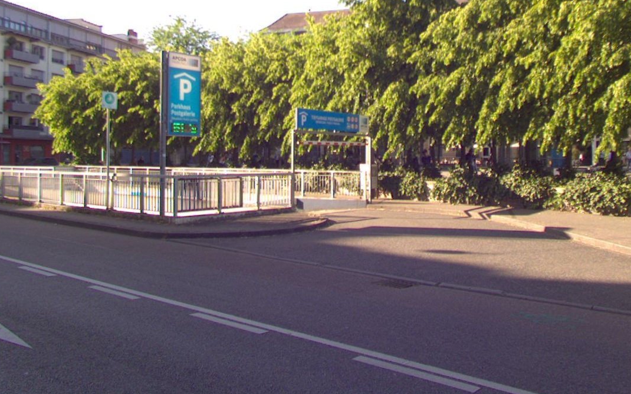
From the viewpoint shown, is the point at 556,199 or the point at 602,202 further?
the point at 556,199

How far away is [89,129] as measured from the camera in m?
34.1

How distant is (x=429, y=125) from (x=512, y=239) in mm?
8075

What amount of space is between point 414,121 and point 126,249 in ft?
35.9

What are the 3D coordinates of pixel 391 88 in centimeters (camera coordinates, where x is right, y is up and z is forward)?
(241, 334, 1834)

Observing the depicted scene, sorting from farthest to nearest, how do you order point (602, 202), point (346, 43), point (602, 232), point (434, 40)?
point (346, 43), point (434, 40), point (602, 202), point (602, 232)

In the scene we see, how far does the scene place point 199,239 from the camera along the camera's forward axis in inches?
470

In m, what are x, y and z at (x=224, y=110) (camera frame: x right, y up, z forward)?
(-4.48, 4.17, 28.76)

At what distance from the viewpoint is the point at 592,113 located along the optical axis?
46.6 feet

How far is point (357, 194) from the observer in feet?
75.0

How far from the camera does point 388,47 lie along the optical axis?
22.6 meters

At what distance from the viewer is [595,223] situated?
13.1m

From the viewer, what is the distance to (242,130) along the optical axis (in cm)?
2838

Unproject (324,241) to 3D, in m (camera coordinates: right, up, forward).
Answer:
(0.19, -0.84, 11.61)

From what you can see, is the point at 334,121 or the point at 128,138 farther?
the point at 128,138

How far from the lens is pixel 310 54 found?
77.3ft

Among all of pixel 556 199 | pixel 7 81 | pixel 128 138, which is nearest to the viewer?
pixel 556 199

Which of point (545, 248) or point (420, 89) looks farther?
point (420, 89)

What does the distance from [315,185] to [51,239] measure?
14.0 metres

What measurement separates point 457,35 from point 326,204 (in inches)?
278

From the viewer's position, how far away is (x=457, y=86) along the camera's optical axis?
1708 cm

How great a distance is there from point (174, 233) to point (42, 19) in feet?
217

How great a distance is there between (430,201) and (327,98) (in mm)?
6137
